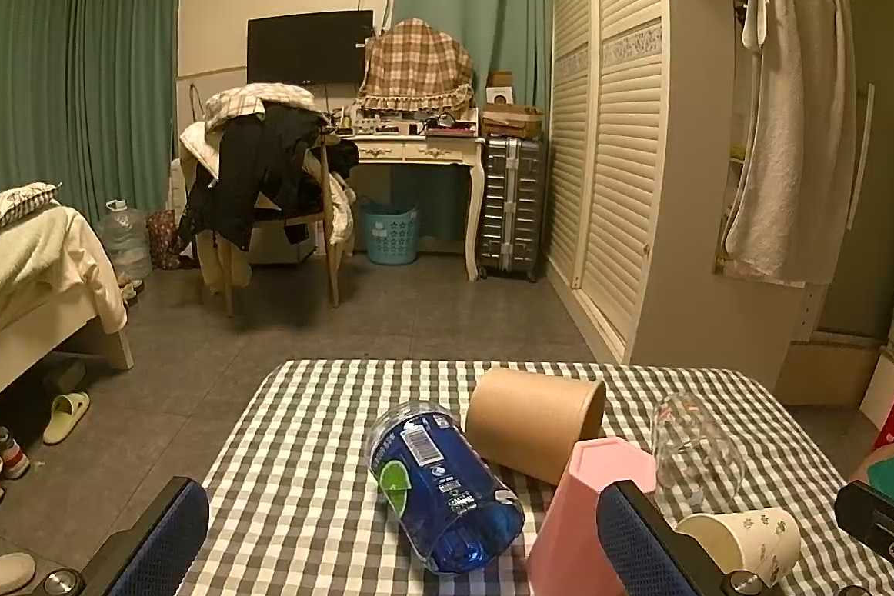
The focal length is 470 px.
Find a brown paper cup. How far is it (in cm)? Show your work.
Pixel: (528, 420)
Edge pixels: (526, 474), (540, 374)
Size in the image = sqrt((540 - 526)^2 + (474 - 374)^2) = 101 px
Actual size ≈ 7.3 cm
Depth = focal length * actual size / size in the image = 470 * 7.3 / 101 = 34.0 cm
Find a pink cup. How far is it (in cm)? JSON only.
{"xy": [571, 573], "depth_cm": 22.8}
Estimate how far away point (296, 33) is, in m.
2.219
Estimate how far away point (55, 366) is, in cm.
139.2
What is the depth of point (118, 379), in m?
1.457
